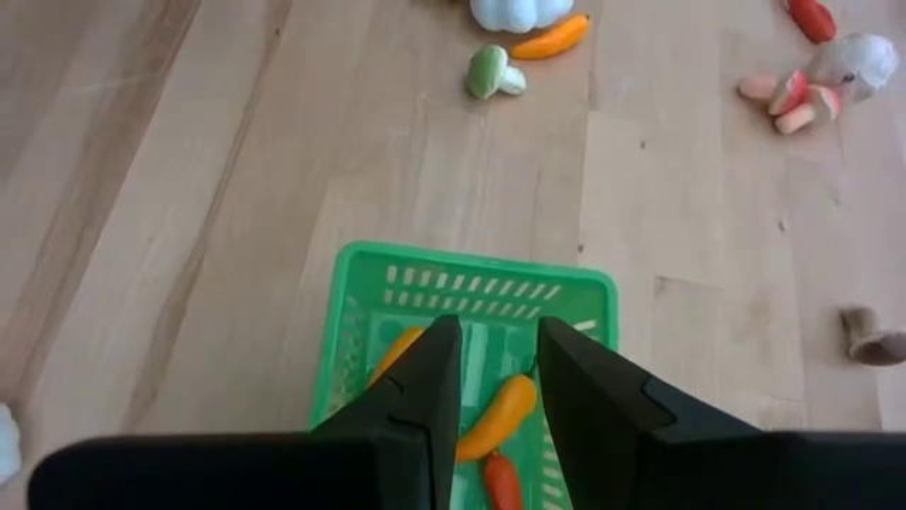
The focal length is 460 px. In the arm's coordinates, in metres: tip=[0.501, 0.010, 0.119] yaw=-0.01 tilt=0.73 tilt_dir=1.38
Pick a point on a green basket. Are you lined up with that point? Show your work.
Green basket: pixel (401, 285)
Spot straight below the gripper: (438, 384)
Offset right in the image ~ -0.021 m
Offset up in the image ~ 0.038 m
Image right, in the arm's axes = (cos(yaw), sin(yaw)) = (cos(-0.01), sin(-0.01)) = (1.000, -0.010)
Image up, in the arm's axes = (-sin(yaw), cos(yaw)) = (0.010, 1.000)
Move = offset right * image right + offset up * image up = -0.021 * (1.000, -0.010) + 0.038 * (0.010, 1.000) = (-0.021, 0.038) m
New position = tip + move = (0.501, 0.010) + (-0.021, 0.038) = (0.480, 0.048) m
Length of the move = sqrt((-0.021)**2 + 0.038**2) = 0.043 m
Lined up (within 0.02 m)? 0.043 >= 0.02, so no
